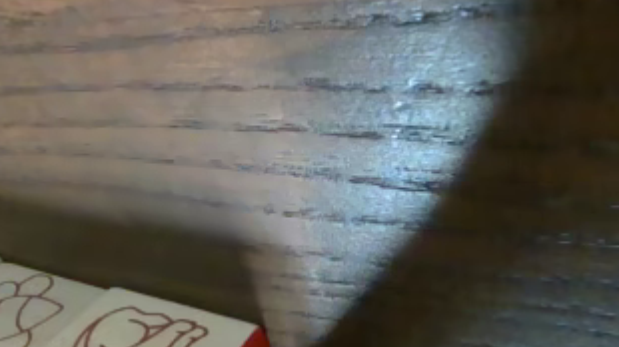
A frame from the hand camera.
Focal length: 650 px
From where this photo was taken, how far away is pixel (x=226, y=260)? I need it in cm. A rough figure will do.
9cm
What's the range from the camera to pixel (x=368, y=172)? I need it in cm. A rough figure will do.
7cm
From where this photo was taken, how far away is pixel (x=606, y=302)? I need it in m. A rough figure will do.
0.07m
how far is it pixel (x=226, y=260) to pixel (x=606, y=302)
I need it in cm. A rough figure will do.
5cm
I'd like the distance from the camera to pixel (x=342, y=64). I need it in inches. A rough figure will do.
3in
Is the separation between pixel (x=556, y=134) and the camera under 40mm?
No
